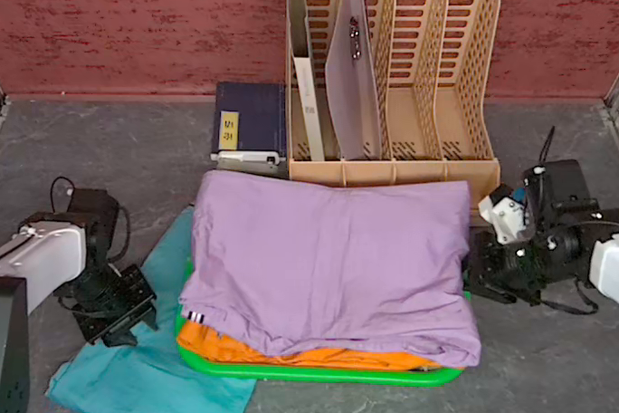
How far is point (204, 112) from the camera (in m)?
1.213
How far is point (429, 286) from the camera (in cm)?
83.2
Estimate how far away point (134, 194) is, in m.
1.097
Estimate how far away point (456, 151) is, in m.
1.159
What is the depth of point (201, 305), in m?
0.802
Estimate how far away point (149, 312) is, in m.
0.853
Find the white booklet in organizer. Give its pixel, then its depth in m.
(309, 105), 0.924 m
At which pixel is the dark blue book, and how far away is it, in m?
(248, 115), 1.201 m
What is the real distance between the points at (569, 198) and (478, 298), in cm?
19.2
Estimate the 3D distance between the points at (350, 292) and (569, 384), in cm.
33.5
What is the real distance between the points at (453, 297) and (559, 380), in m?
0.241
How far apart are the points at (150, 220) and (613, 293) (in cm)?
68.5
